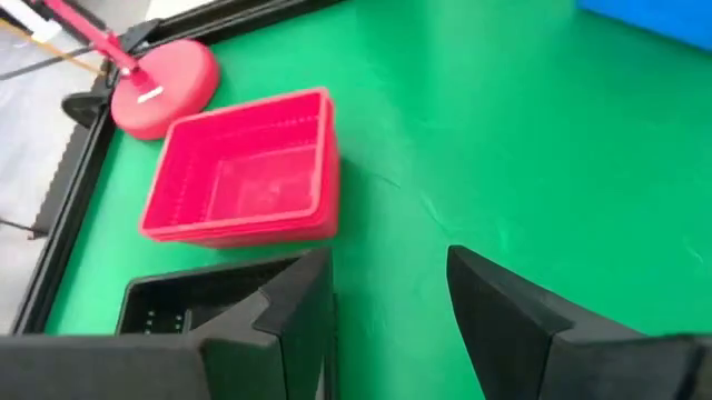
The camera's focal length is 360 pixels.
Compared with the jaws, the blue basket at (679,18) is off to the right.
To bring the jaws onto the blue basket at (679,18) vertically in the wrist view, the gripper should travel 3.8 inches up.
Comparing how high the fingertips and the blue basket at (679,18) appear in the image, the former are lower.
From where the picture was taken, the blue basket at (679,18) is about 10.6 inches away.
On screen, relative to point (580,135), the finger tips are lower.
